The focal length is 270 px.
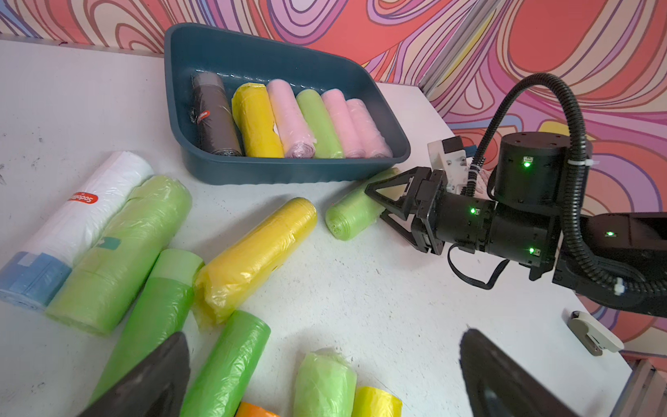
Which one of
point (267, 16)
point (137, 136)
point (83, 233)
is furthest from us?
point (267, 16)

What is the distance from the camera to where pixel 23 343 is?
209 mm

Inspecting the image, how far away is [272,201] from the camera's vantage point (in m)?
0.37

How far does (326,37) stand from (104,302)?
0.57 m

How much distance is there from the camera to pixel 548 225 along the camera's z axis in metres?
0.28

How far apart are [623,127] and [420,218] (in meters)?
0.48

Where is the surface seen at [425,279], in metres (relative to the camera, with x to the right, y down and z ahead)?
(0.135, 0.097, 0.419)

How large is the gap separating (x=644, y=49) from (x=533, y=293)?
43.1 centimetres

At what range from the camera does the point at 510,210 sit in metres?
0.31

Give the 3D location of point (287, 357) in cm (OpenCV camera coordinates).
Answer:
(-4.8, 14.1, 28.7)

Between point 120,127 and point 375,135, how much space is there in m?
0.37

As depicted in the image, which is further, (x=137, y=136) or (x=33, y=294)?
(x=137, y=136)

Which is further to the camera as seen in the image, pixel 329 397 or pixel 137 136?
pixel 137 136

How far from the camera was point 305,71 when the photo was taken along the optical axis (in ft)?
1.63

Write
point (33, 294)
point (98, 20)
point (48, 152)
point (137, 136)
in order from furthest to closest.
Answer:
point (98, 20) > point (137, 136) > point (48, 152) > point (33, 294)

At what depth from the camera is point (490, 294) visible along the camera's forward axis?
46.1 cm

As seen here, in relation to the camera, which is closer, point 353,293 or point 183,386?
point 183,386

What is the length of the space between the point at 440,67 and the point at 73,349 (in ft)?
2.91

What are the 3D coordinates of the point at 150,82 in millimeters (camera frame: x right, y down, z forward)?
(-271, -174, 385)

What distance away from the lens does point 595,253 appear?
0.26 metres

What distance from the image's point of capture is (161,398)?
0.08m

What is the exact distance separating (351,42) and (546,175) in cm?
49.1

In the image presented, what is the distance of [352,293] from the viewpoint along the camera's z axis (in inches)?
13.99
